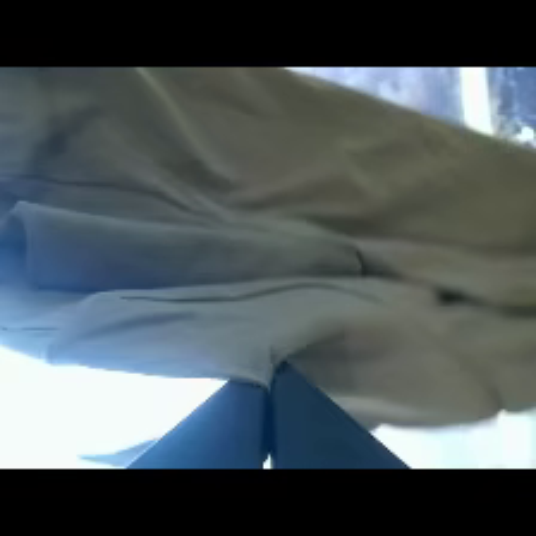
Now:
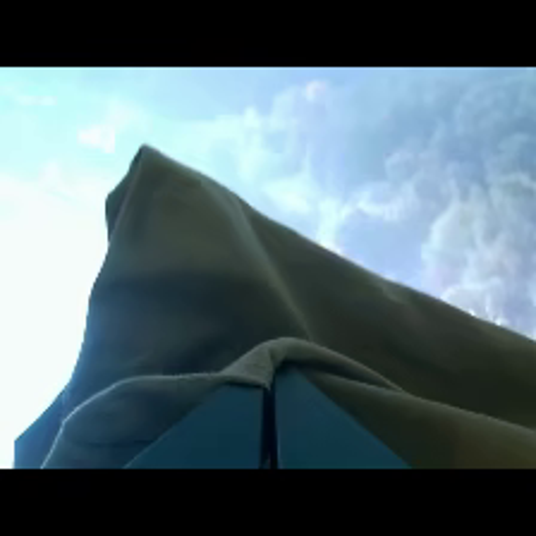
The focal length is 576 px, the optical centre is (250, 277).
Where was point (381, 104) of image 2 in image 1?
out of view
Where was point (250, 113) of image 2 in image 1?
out of view
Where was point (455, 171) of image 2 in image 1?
out of view
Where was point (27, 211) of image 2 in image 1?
out of view
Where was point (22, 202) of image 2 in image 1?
out of view
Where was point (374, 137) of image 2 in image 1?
out of view
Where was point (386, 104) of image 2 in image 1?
out of view
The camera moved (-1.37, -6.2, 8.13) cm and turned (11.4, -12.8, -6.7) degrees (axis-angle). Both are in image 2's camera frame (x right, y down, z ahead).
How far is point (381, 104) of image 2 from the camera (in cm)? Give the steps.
Match in image 1: out of view, so can't triangulate
Depth by eye ≈ 38.3 cm
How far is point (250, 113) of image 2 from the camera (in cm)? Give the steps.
Match in image 1: out of view, so can't triangulate
Depth by eye ≈ 36.2 cm
